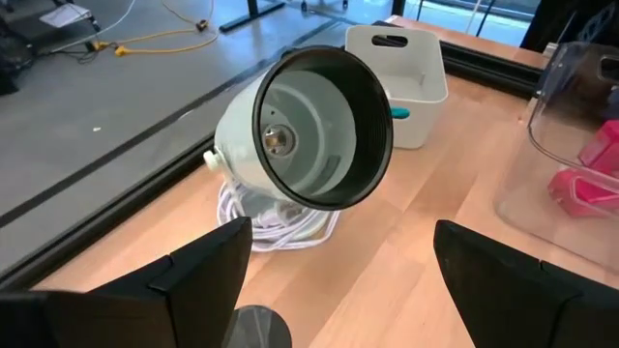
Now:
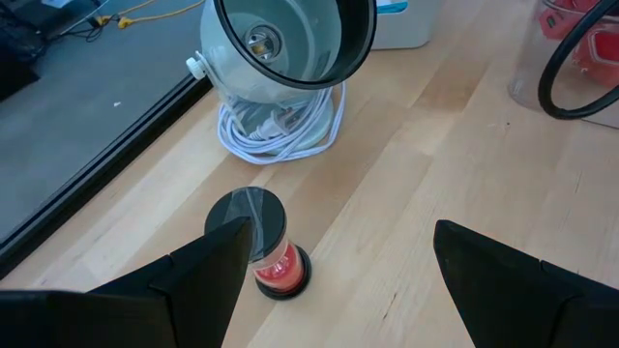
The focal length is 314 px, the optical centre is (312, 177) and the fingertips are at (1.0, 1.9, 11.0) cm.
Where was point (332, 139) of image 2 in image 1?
[328, 233]
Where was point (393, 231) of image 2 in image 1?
[384, 341]
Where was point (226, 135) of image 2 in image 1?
[225, 217]
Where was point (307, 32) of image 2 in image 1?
[319, 132]
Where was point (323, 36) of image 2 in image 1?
[335, 141]
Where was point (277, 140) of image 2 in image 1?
[275, 229]
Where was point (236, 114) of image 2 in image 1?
[238, 196]
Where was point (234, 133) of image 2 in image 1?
[233, 215]
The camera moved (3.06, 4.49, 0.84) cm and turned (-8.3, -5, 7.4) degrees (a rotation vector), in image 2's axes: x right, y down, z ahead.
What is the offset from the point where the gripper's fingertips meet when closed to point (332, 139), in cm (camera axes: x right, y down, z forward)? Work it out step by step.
Same point in image 1: (328, 233)
Lens distortion: small
Corrected for the turn = (328, 233) rotated by (8.3, 5, -7.4) degrees = (359, 183)
Shift in y = 183 − 139 = 44 px
Pixels from centre = 183 − 177 = 6 px
Depth = (focal length × move down − pixels from centre × move ahead) ÷ shift = (314 × 4.49 − 6 × 0.84) ÷ 44 = (1409.86 − 5.04) ÷ 44 = 1404.82 ÷ 44 = 31.9 cm
Right of the camera = (x − centre x) × depth ÷ focal length = (332 − 312) × 31.9 ÷ 314 = 2.0 cm
Down from the camera = (y − centre y) × depth ÷ focal length = (139 − 177) × 31.9 ÷ 314 = -3.9 cm
Offset = (right, down, depth) − fingertips = (2.0, -3.9, 31.9) − (1.0, 1.9, 11.0) = (1.0, -5.8, 20.9) cm
Between the fingers? no
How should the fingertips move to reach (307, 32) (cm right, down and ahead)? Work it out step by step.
Same point in image 1: (319, 132)
Lens distortion: small
Corrected for the turn = (319, 132) rotated by (8.3, 5, -7.4) degrees = (338, 82)
Shift in y = 82 − 32 = 50 px
Pixels from centre = 82 − 177 = -95 px
Depth = (focal length × move down − pixels from centre × move ahead) ÷ shift = (314 × 4.49 − (-95) × 0.84) ÷ 50 = (1409.86 − (-79.8)) ÷ 50 = 1489.66 ÷ 50 = 29.8 cm
Right of the camera = (x − centre x) × depth ÷ focal length = (307 − 312) × 29.8 ÷ 314 = -0.5 cm
Down from the camera = (y − centre y) × depth ÷ focal length = (32 − 177) × 29.8 ÷ 314 = -13.8 cm
Offset = (right, down, depth) − fingertips = (-0.5, -13.8, 29.8) − (1.0, 1.9, 11.0) = (-1.5, -15.7, 18.8) cm
Between the fingers? no
